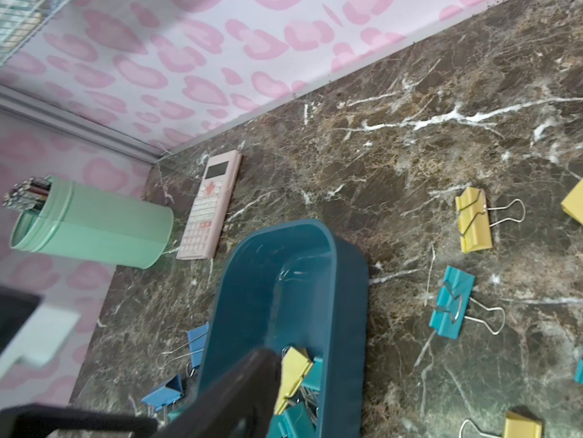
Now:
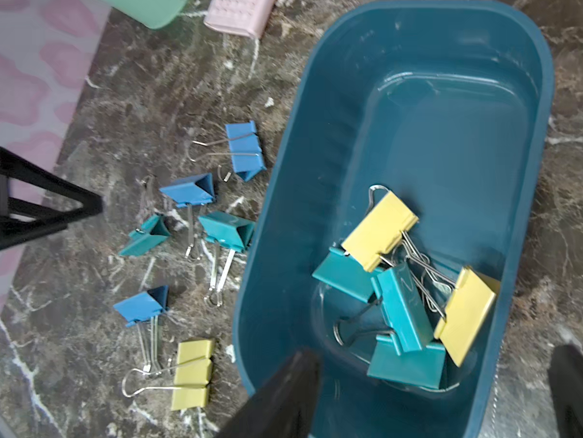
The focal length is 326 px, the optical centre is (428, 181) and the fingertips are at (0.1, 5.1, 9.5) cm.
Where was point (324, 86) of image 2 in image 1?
[237, 288]
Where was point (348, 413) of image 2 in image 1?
out of view
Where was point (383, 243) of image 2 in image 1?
[288, 389]
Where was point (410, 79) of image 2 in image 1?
[303, 259]
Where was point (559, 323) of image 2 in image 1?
[402, 416]
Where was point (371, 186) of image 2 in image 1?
[282, 348]
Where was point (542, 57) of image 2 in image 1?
[331, 245]
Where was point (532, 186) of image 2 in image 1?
[351, 323]
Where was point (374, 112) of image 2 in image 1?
[281, 292]
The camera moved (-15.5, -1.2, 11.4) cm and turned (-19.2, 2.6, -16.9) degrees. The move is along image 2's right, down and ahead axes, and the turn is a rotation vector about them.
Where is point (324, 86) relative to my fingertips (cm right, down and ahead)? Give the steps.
In image 1: (237, 288)
Lens distortion: small
Without the rotation = (237, 288) rotated by (19.2, -2.6, 16.9) degrees = (214, 116)
Shift in x = 214 - 324 = -110 px
Pixels from centre = 214 - 428 = -214 px
Depth = (focal length * move right - pixels from centre * move ahead) / shift = (326 * (-15.5) - (-214) * 11.4) / (-110) = (-5053 - (-2439.6)) / (-110) = -2613.4 / (-110) = 23.8 cm
Right of the camera ≈ -7.6 cm
Down from the camera ≈ -6.4 cm
Offset = (right, down, depth) - fingertips = (-7.6, -6.4, 23.8) - (0.1, 5.1, 9.5) = (-7.7, -11.5, 14.3) cm
Between the fingers? no
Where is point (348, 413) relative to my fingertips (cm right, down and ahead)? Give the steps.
In image 1: out of view, so can't triangulate
Estimated depth ≈ 20.4 cm
Right of the camera ≈ -5.0 cm
Down from the camera ≈ 13.5 cm
Offset = (right, down, depth) - fingertips = (-5.0, 13.5, 20.4) - (0.1, 5.1, 9.5) = (-5.1, 8.4, 10.9) cm
Between the fingers? no
